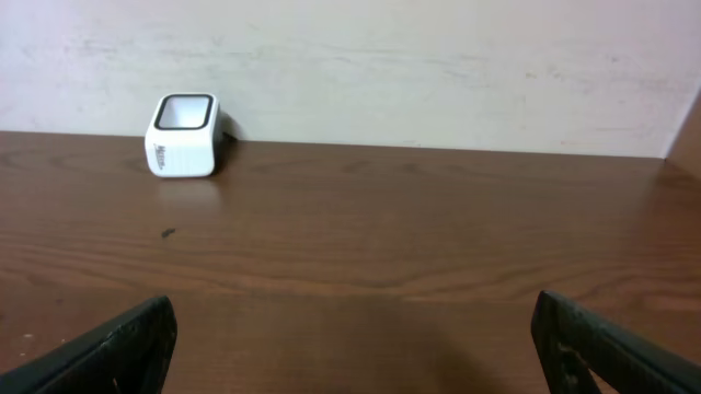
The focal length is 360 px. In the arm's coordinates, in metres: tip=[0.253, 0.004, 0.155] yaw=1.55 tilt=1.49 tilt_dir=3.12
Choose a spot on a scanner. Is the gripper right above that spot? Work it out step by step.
Scanner: at (184, 136)
Spot straight below the gripper: below the picture
Offset right in the picture ≈ -0.216 m
Offset up in the picture ≈ 0.375 m
Picture right, in the arm's axes = (cos(yaw), sin(yaw)) = (cos(1.55), sin(1.55)) = (0.021, 1.000)
Picture up, in the arm's axes = (-sin(yaw), cos(yaw)) = (-1.000, 0.021)
Move = offset right × picture right + offset up × picture up = -0.216 × (0.021, 1.000) + 0.375 × (-1.000, 0.021) = (-0.380, -0.208) m
Goal = tip + move = (0.253, 0.004) + (-0.380, -0.208) = (-0.127, -0.204) m
Length of the move = √((-0.380)² + (-0.208)²) = 0.433 m
Lined up (within 0.02 m)? 0.433 ≥ 0.02, so no
